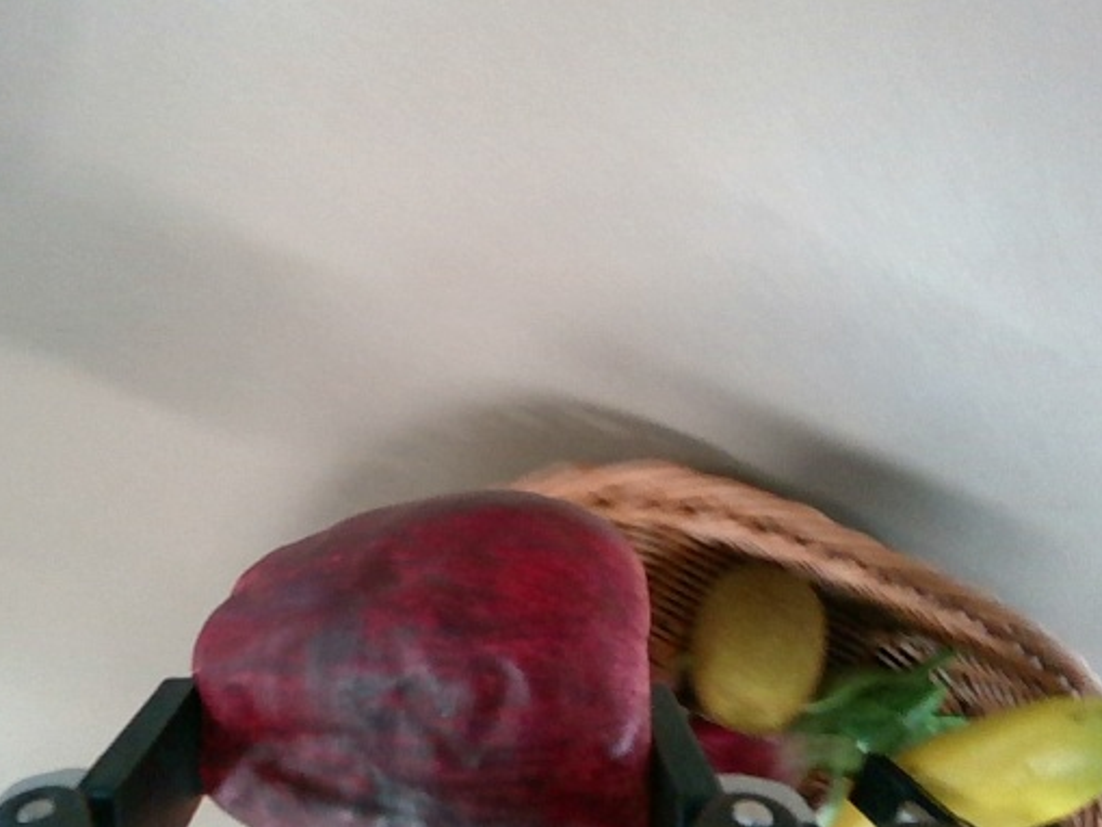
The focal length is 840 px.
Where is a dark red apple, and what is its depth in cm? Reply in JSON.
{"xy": [425, 674], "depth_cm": 11.6}
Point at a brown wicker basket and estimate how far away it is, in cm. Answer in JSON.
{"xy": [693, 522], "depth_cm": 29.2}
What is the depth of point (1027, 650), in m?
0.309
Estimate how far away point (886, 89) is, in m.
0.299
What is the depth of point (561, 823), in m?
0.113
